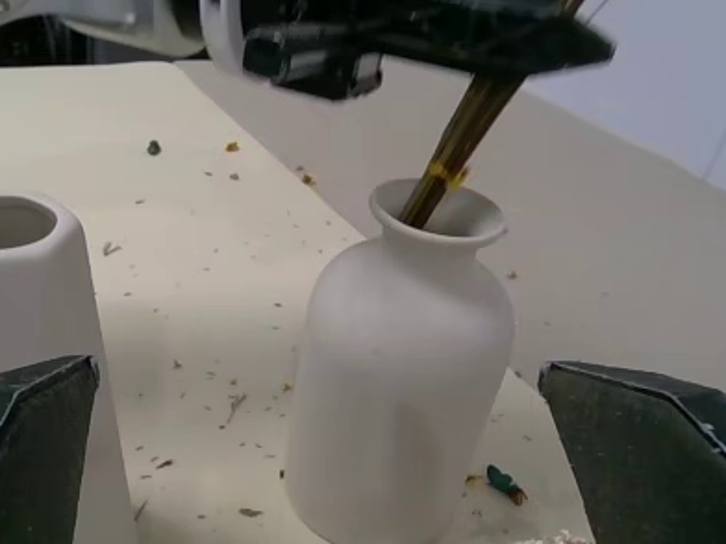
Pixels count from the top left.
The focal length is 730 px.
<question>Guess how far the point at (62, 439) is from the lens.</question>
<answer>83 mm</answer>
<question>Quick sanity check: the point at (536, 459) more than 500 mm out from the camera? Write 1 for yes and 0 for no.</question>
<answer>0</answer>
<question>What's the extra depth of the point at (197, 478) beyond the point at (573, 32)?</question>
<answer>90 mm</answer>
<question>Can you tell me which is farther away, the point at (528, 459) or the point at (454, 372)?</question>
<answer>The point at (528, 459)</answer>
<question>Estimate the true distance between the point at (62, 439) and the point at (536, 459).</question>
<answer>315 mm</answer>
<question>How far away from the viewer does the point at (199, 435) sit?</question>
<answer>332 mm</answer>
